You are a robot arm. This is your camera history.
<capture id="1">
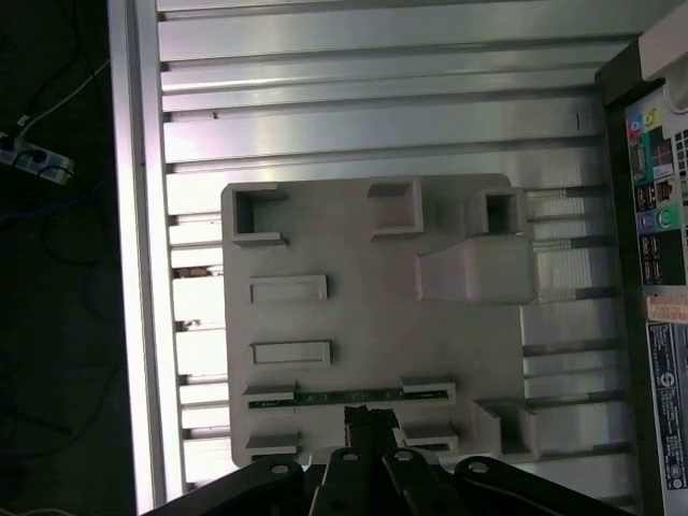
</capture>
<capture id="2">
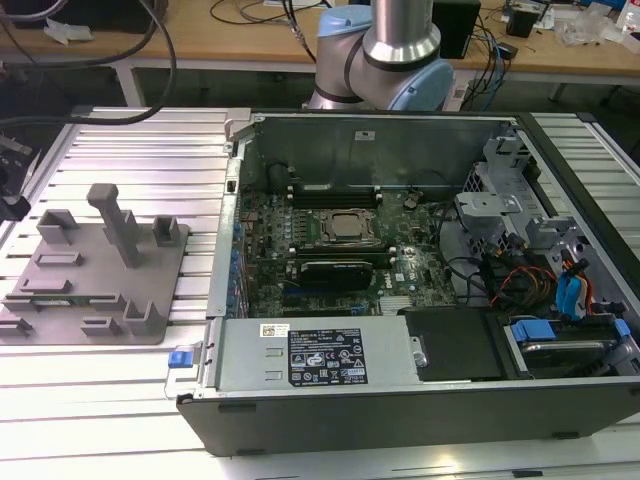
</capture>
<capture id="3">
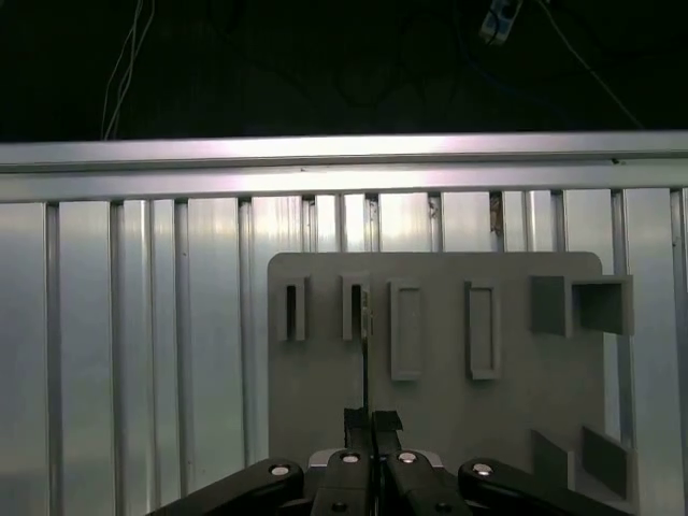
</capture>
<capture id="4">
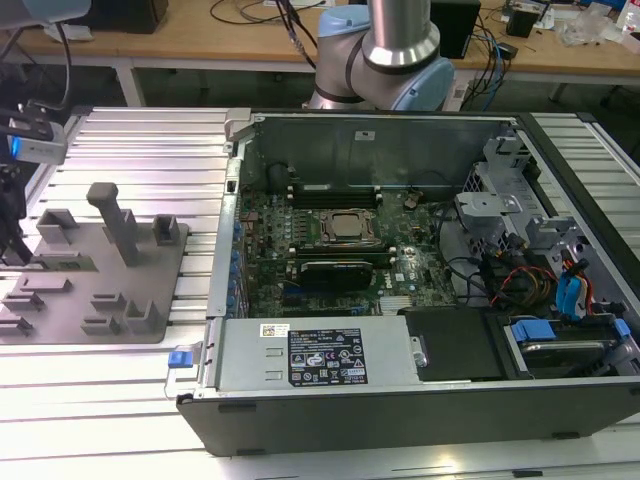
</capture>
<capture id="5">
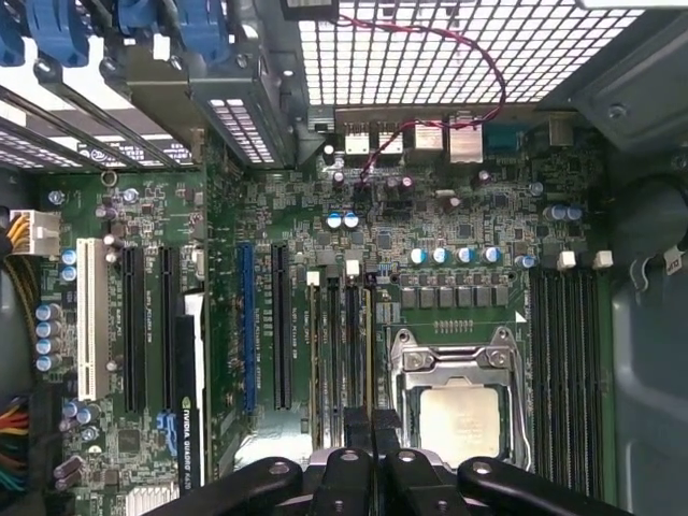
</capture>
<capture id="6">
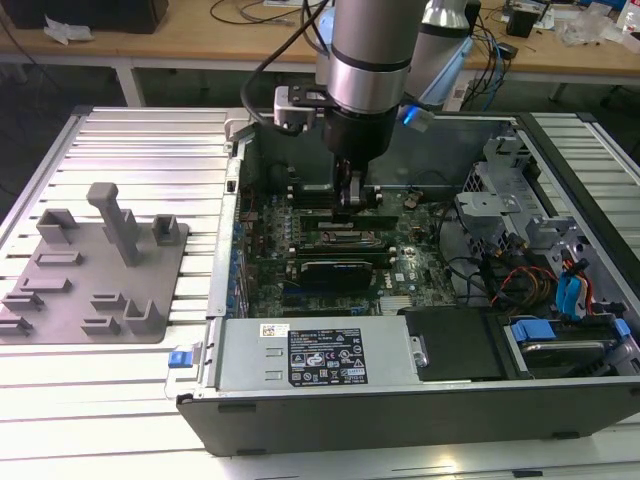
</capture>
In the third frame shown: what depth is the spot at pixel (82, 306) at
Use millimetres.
The photo places the spot at pixel (82, 306) at a depth of 261 mm.
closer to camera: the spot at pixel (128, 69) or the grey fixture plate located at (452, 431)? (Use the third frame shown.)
When the spot at pixel (128, 69) and the grey fixture plate located at (452, 431) are compared by distance to the camera, the closer is the grey fixture plate located at (452, 431).
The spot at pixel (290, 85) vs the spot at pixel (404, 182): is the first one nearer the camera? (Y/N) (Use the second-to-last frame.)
Y
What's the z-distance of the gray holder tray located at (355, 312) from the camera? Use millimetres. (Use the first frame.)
The camera is separated from the gray holder tray located at (355, 312) by 312 mm.
